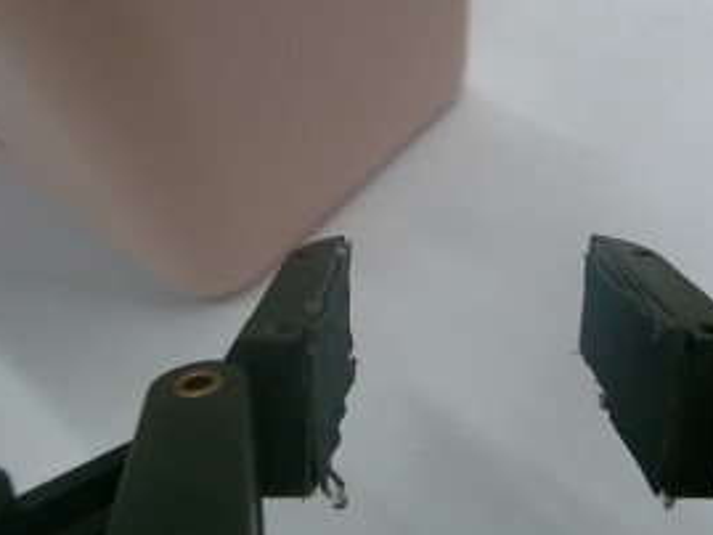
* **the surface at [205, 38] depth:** 0.127 m
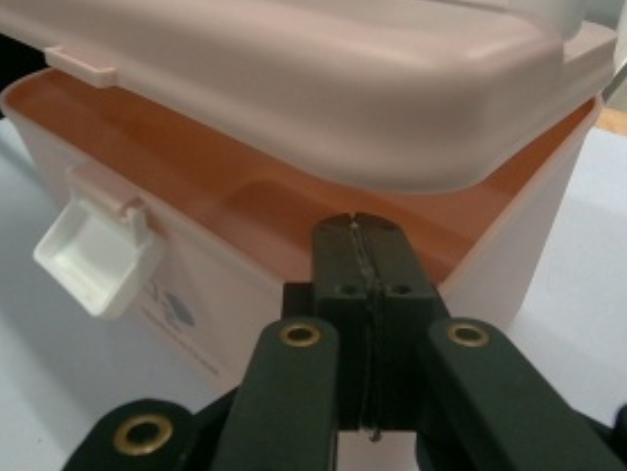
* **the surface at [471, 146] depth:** 0.083 m
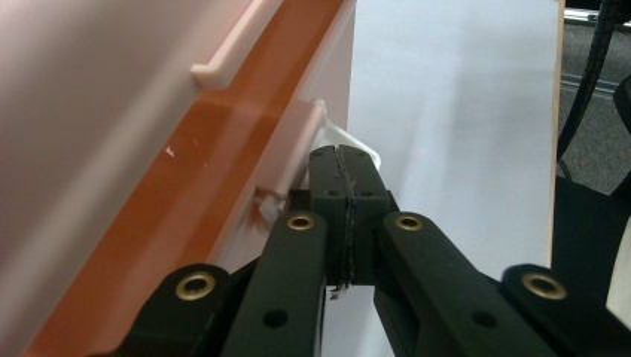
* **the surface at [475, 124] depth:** 0.253 m
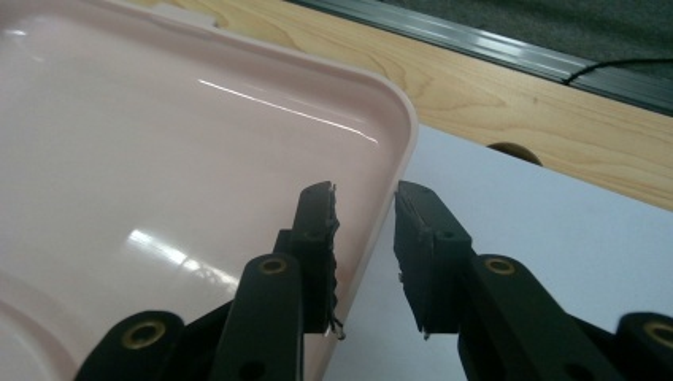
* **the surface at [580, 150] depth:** 0.236 m
